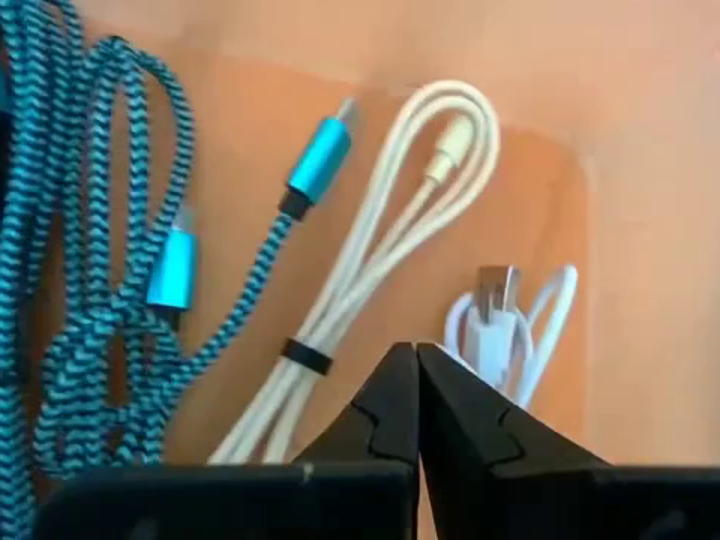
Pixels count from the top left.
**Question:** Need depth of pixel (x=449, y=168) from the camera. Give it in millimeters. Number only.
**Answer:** 132

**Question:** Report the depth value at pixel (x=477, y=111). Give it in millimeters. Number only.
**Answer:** 133

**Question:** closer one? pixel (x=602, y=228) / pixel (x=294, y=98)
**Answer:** pixel (x=294, y=98)

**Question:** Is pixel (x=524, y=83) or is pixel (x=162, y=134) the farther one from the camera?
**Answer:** pixel (x=524, y=83)

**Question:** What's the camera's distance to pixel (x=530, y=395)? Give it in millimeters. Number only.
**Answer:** 134

